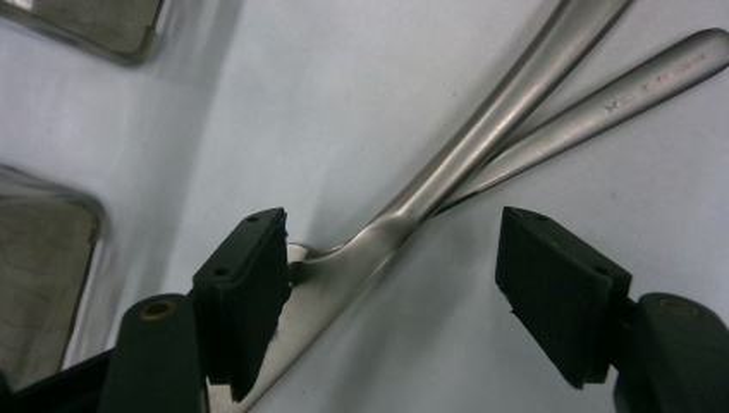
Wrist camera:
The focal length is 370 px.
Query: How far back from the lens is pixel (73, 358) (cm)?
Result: 13.1
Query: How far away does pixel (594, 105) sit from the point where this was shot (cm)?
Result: 10.8
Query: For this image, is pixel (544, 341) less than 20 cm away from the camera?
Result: yes
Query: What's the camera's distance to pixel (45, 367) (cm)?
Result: 12.1
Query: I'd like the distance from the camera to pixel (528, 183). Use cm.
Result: 11.3
